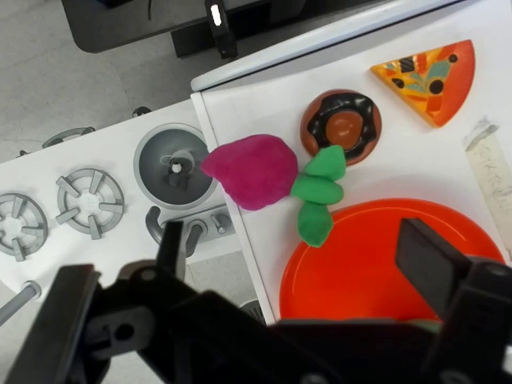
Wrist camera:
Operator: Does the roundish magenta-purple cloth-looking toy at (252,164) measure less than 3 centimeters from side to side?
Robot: no
